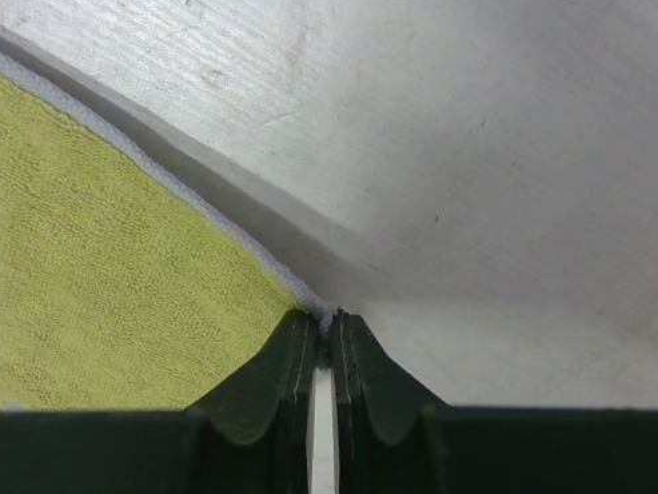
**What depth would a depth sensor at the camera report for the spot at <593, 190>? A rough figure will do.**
0.13 m

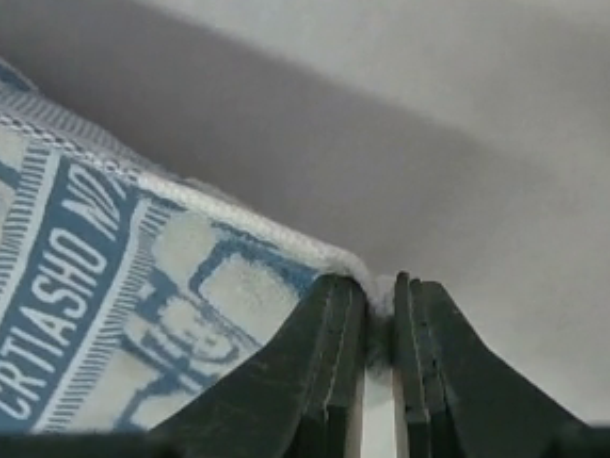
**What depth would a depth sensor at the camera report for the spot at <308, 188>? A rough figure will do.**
0.23 m

